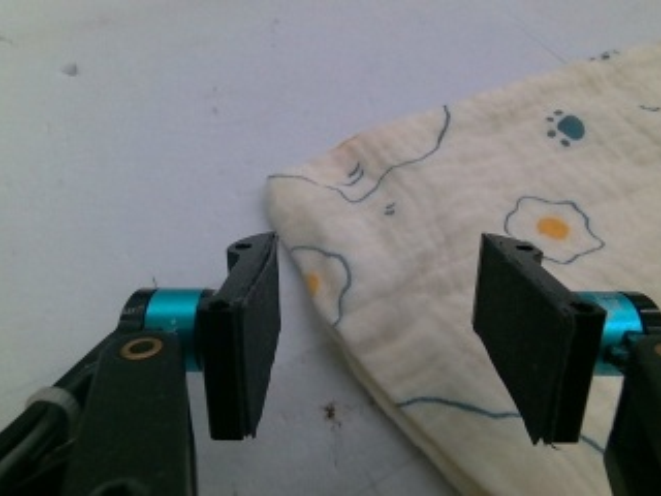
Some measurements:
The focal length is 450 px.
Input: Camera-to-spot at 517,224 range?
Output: 14.8 centimeters
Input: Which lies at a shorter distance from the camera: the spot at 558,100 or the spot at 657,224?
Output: the spot at 657,224
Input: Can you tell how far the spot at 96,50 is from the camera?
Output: 18.2 centimeters
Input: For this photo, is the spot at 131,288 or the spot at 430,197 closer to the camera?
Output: the spot at 131,288
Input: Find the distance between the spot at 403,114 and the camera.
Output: 17.4 centimeters
